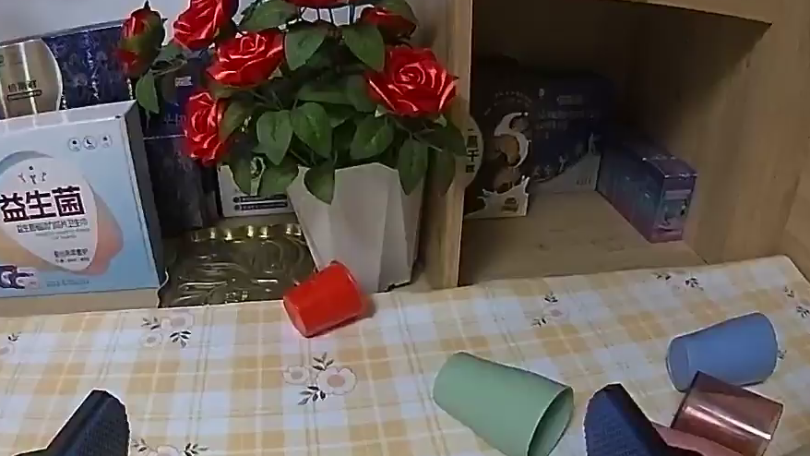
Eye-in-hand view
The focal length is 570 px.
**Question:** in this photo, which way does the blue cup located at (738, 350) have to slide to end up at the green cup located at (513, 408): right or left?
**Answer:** left

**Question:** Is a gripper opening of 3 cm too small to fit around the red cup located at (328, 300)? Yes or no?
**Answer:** Yes

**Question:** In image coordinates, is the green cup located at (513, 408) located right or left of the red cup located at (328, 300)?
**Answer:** right

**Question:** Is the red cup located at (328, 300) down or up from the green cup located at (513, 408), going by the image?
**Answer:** up

